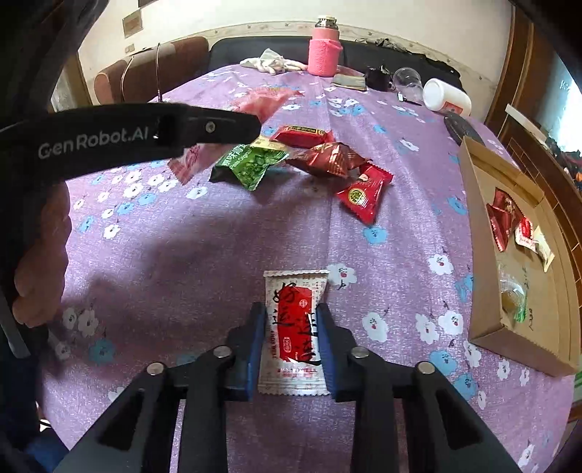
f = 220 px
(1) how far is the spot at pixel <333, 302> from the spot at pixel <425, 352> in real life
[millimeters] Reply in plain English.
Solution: Taking depth into account, the spot at pixel <425, 352> and the spot at pixel <333, 302> are 71 millimeters apart.
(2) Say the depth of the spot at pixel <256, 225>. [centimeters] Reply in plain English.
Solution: In this image, the depth of the spot at pixel <256, 225> is roughly 16.5 centimeters.
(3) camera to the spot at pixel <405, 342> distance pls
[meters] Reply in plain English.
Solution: From where the picture was taken, the spot at pixel <405, 342> is about 0.116 meters away.
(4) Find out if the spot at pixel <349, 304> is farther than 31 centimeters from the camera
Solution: No.
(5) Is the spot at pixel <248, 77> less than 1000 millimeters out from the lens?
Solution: Yes.
